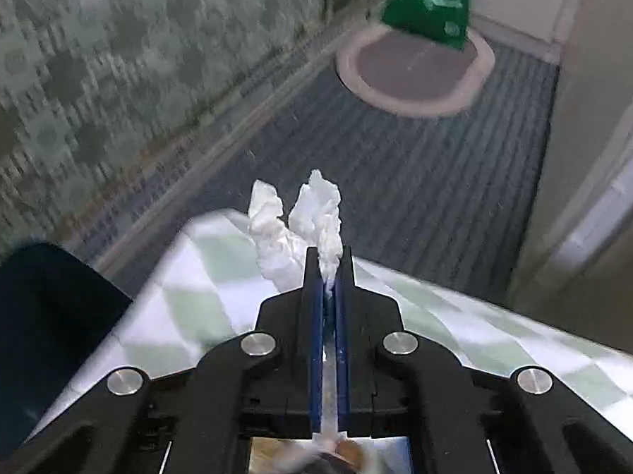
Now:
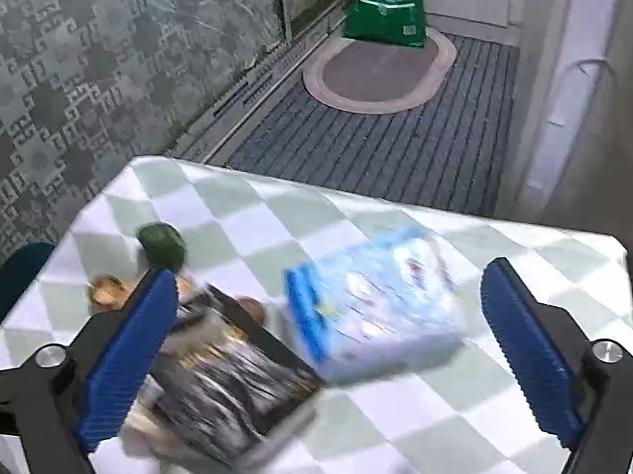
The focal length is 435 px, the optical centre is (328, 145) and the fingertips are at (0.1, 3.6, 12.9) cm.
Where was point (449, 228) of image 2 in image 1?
[564, 368]
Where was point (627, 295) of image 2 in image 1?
out of view
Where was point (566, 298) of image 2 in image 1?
out of view
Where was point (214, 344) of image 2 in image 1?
out of view
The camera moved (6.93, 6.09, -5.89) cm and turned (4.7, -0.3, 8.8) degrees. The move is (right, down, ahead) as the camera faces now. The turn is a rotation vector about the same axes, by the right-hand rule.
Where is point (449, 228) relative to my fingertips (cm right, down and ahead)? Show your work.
In image 1: (564, 368)
Lens distortion: too large to triangulate
Estimated depth ≈ 22.0 cm
Right of the camera ≈ 6.4 cm
Down from the camera ≈ 4.3 cm
From the fingertips = (right, down, depth) − fingertips = (6.4, 4.3, 22.0) − (0.1, 3.6, 12.9) = (6.3, 0.7, 9.1) cm
Is that point where the fingertips would close? no
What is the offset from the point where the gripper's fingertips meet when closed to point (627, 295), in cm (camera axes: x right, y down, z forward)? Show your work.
In image 1: out of view, so can't triangulate
Estimated depth ≈ 17.1 cm
Right of the camera ≈ 15.1 cm
Down from the camera ≈ 7.5 cm
From the fingertips = (right, down, depth) − fingertips = (15.1, 7.5, 17.1) − (0.1, 3.6, 12.9) = (15.0, 3.9, 4.2) cm
Is that point where the fingertips would close? no
